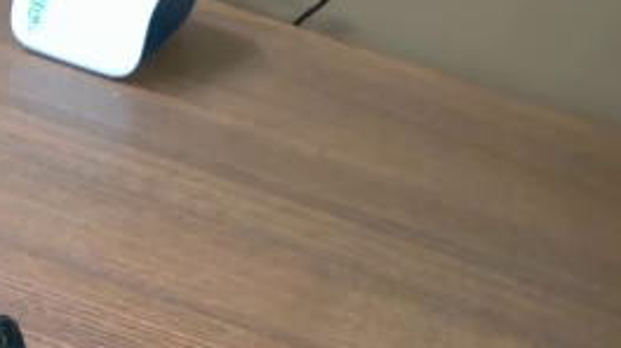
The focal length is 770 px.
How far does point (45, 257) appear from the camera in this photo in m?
0.36

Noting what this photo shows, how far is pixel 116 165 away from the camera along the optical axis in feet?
1.41

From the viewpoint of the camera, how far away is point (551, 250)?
0.45 metres

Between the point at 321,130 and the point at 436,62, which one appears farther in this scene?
the point at 436,62

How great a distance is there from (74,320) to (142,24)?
210 mm

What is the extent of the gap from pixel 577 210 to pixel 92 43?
33.0 centimetres

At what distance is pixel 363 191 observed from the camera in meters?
0.46

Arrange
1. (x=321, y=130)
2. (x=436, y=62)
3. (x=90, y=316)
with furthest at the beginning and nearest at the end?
1. (x=436, y=62)
2. (x=321, y=130)
3. (x=90, y=316)

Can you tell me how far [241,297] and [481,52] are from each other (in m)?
0.35

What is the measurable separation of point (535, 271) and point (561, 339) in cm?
5.2

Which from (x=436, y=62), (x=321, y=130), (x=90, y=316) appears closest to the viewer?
(x=90, y=316)

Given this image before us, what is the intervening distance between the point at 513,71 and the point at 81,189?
0.37 m

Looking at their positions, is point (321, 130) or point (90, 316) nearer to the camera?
point (90, 316)

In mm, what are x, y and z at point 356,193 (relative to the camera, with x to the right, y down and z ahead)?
(28, 11, 456)

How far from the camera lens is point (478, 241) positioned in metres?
0.44

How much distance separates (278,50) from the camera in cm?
59.0

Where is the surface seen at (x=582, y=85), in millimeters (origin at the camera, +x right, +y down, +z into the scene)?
(229, -73, 616)

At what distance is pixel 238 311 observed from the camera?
0.36 meters

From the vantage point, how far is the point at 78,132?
44.6cm

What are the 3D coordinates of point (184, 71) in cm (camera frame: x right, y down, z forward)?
(-8.4, -7.1, 53.0)

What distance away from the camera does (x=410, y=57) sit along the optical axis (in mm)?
641

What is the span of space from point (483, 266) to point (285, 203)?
0.377ft
